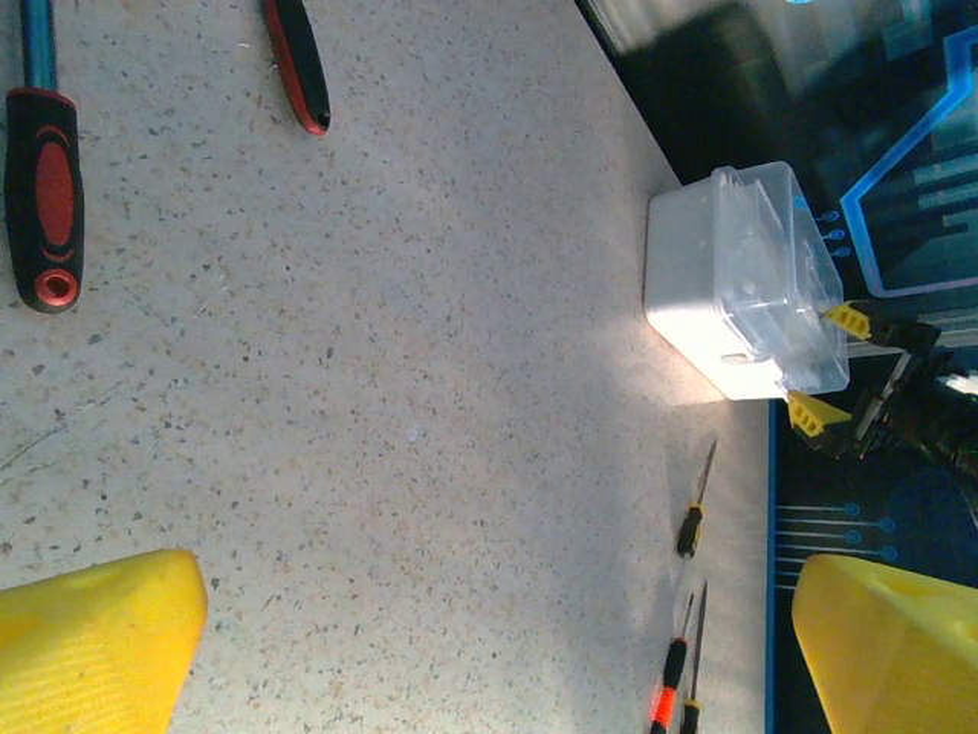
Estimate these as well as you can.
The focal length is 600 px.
7.3 centimeters forward along the gripper axis — would that still leave it short of the red-and-black handle at 42,190? yes
How should I move — left/right, up/down — so the gripper aims at the red-and-black handle at 42,190? (in centimetres) Number only. Use signs: + is right and up. (-13.6, +4.0)
